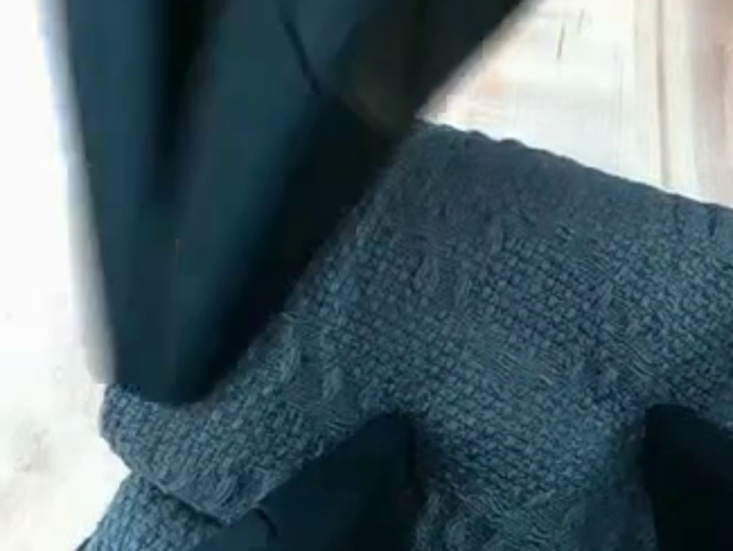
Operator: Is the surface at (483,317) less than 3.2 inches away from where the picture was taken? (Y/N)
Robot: N
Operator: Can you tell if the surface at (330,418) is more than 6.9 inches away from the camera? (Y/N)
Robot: N
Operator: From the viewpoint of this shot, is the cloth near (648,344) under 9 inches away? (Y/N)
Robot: Y
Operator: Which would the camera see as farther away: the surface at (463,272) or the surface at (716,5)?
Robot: The surface at (716,5)
